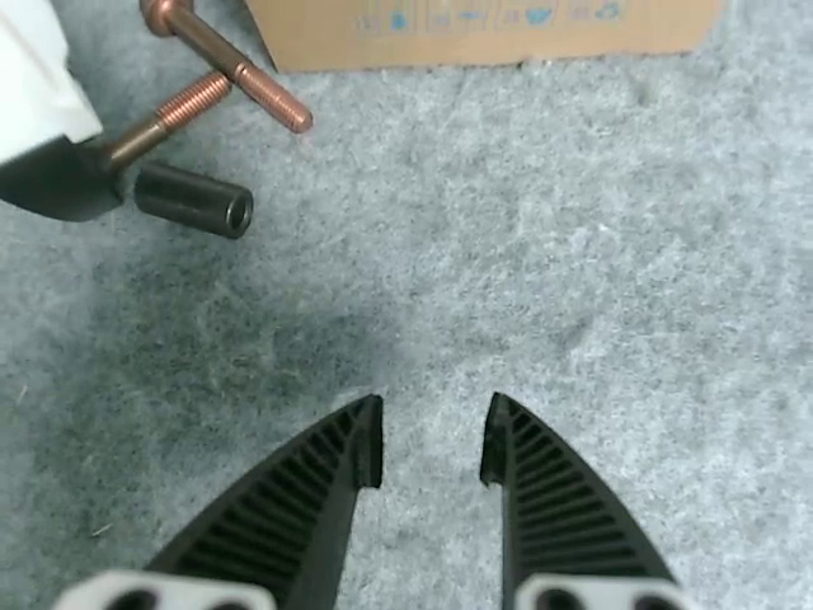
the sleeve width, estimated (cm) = 1.8
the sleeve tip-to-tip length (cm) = 3.9
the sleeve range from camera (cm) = 18.9
